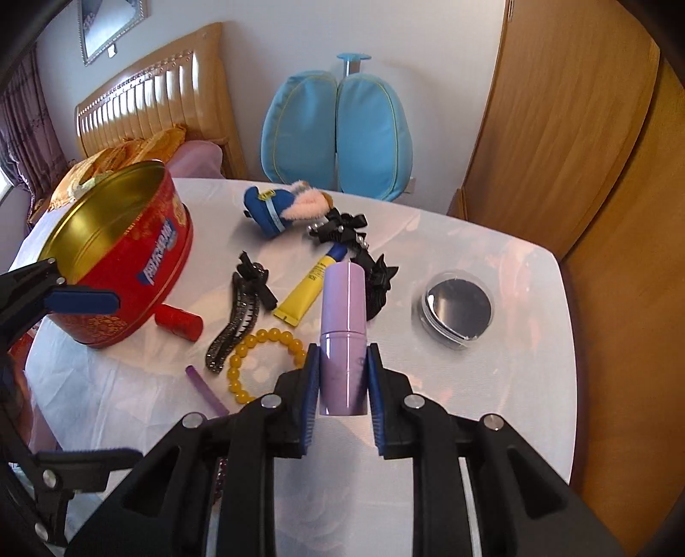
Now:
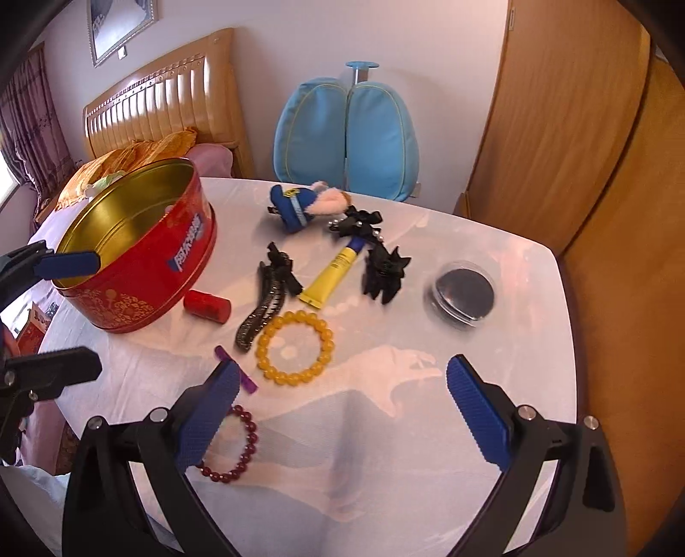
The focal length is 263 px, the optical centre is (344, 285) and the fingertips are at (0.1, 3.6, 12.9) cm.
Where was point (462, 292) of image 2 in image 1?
[454, 307]
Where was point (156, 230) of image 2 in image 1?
[124, 242]
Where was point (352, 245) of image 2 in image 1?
[333, 253]
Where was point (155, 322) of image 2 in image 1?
[130, 337]
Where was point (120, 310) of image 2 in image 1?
[94, 327]
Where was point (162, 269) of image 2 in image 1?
[133, 282]
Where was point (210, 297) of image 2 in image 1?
[181, 312]
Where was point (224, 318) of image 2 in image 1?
[196, 336]
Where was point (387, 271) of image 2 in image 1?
[370, 284]
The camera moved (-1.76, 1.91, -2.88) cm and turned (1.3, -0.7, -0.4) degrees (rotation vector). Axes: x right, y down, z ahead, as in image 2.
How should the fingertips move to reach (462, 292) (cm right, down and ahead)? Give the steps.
Match in image 1: (454, 307)
Lens distortion: small
With the camera's turn undone = (454, 307) rotated by (-1.3, 0.7, 0.4) degrees = (458, 314)
Parallax in y = 314 − 292 = 22 px
Pixels from centre = 314 − 285 = 29 px
Depth = (focal length × move down − pixels from centre × move ahead) / parallax = (263 × 1.91 − 29 × (-2.88)) / 22 = (502.33 − (-83.52)) / 22 = 585.85 / 22 = 26.6 cm
Right of the camera ≈ 12.8 cm
Down from the camera ≈ 0.8 cm
From the fingertips = (right, down, depth) − fingertips = (12.8, 0.8, 26.6) − (0.1, 3.6, 12.9) = (12.7, -2.8, 13.7) cm
Between the fingers? no
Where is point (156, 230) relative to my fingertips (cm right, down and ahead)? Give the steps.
Match in image 1: (124, 242)
Lens distortion: too large to triangulate
Depth ≈ 21.0 cm
Right of the camera ≈ -18.9 cm
Down from the camera ≈ -5.5 cm
From the fingertips = (right, down, depth) − fingertips = (-18.9, -5.5, 21.0) − (0.1, 3.6, 12.9) = (-19.0, -9.1, 8.1) cm
Between the fingers? no
